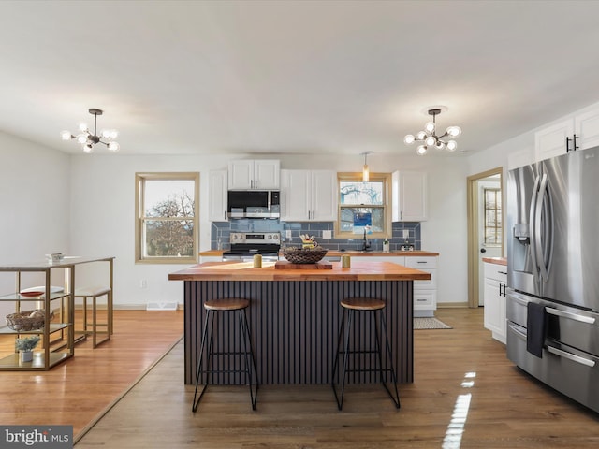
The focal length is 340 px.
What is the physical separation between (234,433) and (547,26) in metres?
3.09

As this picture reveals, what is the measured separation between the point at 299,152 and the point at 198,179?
5.60ft

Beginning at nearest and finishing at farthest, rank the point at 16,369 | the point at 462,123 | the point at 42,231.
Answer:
the point at 16,369 < the point at 462,123 < the point at 42,231

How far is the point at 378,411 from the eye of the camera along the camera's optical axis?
2305 mm

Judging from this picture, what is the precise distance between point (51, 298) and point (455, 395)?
3.60 m

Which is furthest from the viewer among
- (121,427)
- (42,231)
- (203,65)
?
(42,231)

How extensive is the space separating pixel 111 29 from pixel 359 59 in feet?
5.27

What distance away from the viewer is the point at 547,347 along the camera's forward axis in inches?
102

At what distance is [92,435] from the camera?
6.68 ft

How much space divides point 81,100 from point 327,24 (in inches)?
98.5

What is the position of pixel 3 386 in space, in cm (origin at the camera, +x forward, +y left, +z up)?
(269, 236, -129)

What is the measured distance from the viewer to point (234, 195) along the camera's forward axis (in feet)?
16.8

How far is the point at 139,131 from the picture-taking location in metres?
4.21

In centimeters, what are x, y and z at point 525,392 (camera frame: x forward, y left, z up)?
(261, -174, -130)

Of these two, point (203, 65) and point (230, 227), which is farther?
point (230, 227)

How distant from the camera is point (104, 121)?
3.80 m

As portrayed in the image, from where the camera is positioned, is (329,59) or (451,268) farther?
(451,268)

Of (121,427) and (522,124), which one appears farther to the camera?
(522,124)

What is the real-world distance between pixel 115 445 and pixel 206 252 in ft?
10.7

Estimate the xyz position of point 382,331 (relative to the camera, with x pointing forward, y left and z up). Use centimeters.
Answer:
(268, -66, -85)

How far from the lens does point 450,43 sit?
2.20 meters

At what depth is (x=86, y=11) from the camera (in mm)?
1876

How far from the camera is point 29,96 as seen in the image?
10.1 ft
